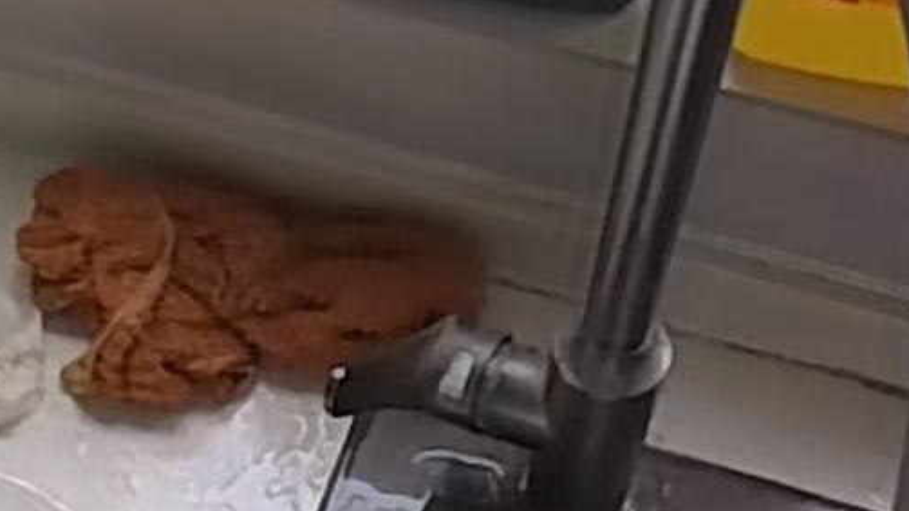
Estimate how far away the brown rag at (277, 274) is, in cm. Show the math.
Edges: (15, 239), (479, 305)
True span ≈ 20.9 cm
Apparent span = √((479 − 15)² + (305 − 239)²) = 469 px
Focal length ≈ 1450 px
Distance = focal length × true span / apparent span = 1450 × 20.9 / 469 = 64.6 cm
